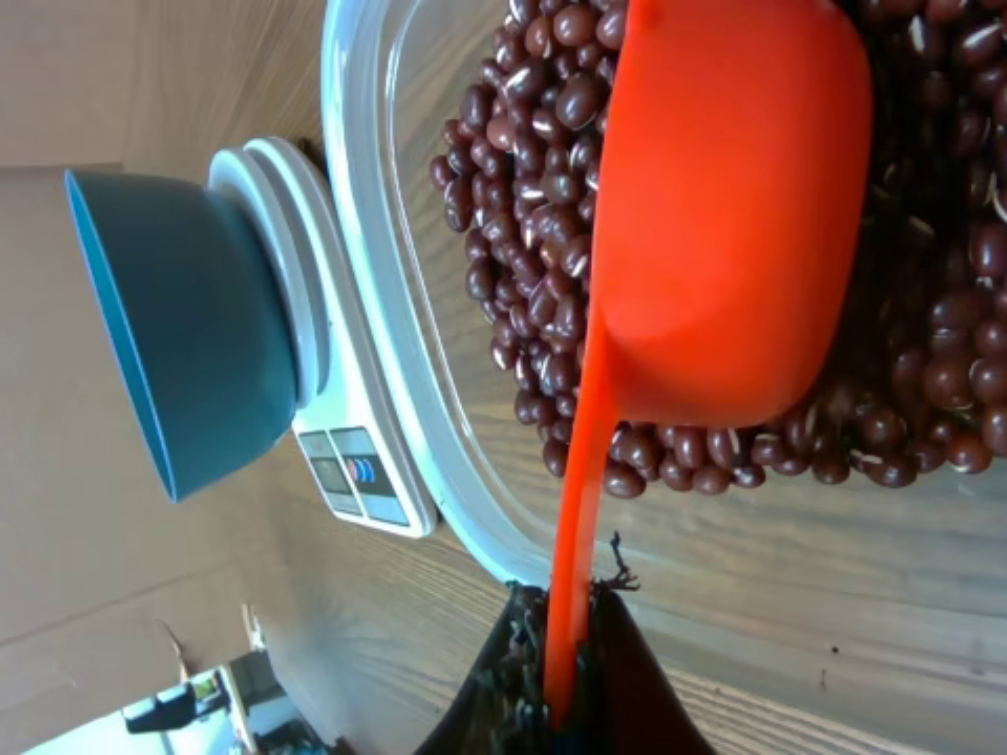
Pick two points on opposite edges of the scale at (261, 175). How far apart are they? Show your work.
True size ~ 21.2 cm
Edges: (252, 142), (387, 532)
Size in the image = sqrt((387 - 252)**2 + (532 - 142)**2) = 413 px
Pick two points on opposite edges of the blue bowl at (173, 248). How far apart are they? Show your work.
True size ~ 13.9 cm
Edges: (149, 177), (244, 464)
Size in the image = sqrt((244 - 149)**2 + (464 - 177)**2) = 302 px
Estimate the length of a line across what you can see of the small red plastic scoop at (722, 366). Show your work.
True size ~ 3.1 cm
Edges: (587, 350), (814, 377)
Size in the image = sqrt((814 - 587)**2 + (377 - 350)**2) = 229 px
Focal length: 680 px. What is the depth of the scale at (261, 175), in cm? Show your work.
Depth = focal length * true size / size in the image = 680 * 21.2 / 413 = 34.9 cm
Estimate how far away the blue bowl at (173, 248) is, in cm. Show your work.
Depth = focal length * true size / size in the image = 680 * 13.9 / 302 = 31.3 cm
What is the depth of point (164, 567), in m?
1.008
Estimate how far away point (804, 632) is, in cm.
17.1
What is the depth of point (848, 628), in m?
0.160
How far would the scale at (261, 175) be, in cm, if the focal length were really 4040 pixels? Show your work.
Depth = focal length * true size / size in the image = 4040 * 21.2 / 413 = 207.4 cm
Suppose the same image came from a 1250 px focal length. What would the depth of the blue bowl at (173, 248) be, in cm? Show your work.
Depth = focal length * true size / size in the image = 1250 * 13.9 / 302 = 57.5 cm
